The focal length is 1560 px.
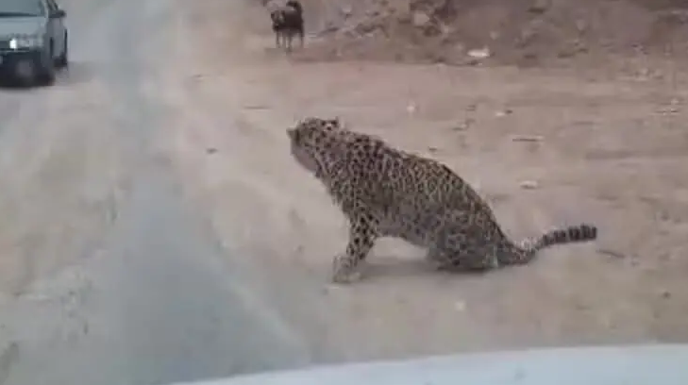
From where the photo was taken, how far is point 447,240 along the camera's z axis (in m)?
9.10

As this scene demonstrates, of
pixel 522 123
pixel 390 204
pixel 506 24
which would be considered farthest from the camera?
pixel 506 24

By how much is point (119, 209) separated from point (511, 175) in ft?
11.8

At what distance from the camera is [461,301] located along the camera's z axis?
8675mm

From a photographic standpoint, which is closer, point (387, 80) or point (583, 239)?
point (583, 239)

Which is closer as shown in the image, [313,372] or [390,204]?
[313,372]

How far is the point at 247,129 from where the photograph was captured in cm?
1751

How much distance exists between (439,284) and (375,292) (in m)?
0.44

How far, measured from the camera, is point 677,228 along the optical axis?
10.8 m

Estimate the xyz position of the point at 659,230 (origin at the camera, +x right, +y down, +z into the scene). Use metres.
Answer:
(2.18, 0.26, 10.78)

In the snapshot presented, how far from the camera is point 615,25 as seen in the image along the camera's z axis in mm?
26491

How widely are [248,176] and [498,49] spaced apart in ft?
45.1

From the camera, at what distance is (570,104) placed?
63.9ft

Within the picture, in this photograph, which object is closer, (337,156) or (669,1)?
(337,156)

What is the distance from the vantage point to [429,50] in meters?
27.3

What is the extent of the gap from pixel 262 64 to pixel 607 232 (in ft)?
55.8

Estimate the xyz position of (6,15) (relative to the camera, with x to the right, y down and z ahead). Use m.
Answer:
(-5.31, -2.78, 24.48)

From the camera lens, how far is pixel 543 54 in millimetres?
26059

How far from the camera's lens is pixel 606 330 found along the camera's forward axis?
7.94 metres

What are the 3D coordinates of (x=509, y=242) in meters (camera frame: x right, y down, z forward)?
(1.02, 0.31, 9.58)

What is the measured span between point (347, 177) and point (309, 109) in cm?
1059

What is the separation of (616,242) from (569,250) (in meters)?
0.50

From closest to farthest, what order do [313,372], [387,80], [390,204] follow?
[313,372] → [390,204] → [387,80]
